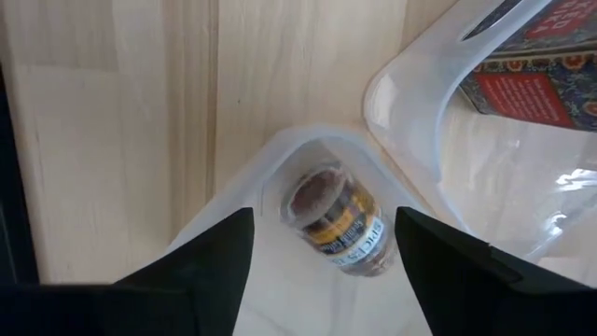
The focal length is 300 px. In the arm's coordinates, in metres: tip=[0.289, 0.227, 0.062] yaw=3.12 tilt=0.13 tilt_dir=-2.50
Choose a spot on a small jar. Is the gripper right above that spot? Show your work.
Small jar: pixel (330, 209)
Spot straight below the gripper: (319, 201)
Gap right in the image ≈ 0.004 m
Gap up in the image ≈ -0.002 m
Image right, in the arm's axes = (cos(yaw), sin(yaw)) = (cos(3.12), sin(3.12)) = (-1.000, 0.022)
Image up, in the arm's axes = (-sin(yaw), cos(yaw)) = (-0.022, -1.000)
Move = gap right × image right + gap up × image up = 0.004 × (-1.000, 0.022) + (-0.002) × (-0.022, -1.000) = (-0.004, 0.002) m
Target = tip + move = (0.289, 0.227) + (-0.004, 0.002) = (0.285, 0.229) m
Distance to move = √((-0.004)² + 0.002²) = 0.004 m
Lined up (within 0.02 m)? 0.004 < 0.02, so yes
